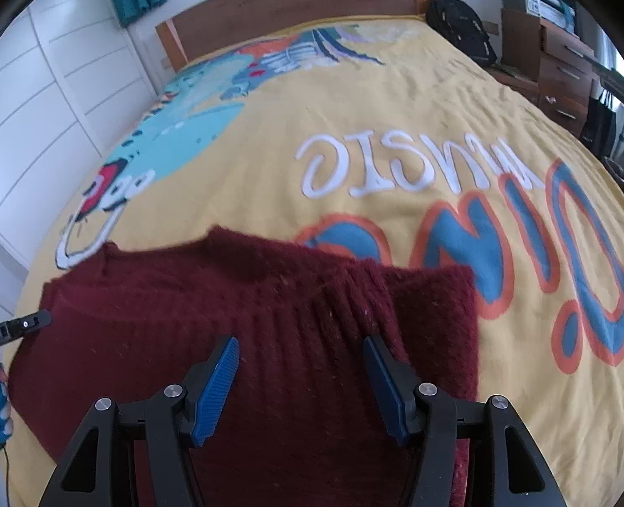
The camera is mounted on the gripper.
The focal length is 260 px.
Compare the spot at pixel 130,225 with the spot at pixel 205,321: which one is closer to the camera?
the spot at pixel 205,321

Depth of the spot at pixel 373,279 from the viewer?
13.3 centimeters

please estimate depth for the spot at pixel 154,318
14.8 centimeters

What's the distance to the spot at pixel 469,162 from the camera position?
22.2 centimeters

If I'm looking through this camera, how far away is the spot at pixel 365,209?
20.1 centimeters

